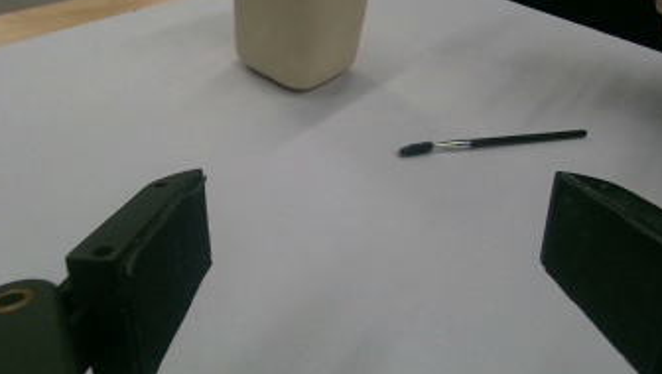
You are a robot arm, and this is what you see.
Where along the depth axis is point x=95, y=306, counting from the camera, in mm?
66
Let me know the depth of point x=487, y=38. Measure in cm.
45.8
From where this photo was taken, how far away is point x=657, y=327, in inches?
2.8
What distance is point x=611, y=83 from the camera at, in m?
0.421
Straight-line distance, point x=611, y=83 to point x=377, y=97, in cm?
25.5
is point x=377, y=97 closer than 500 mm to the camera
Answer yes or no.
Yes.
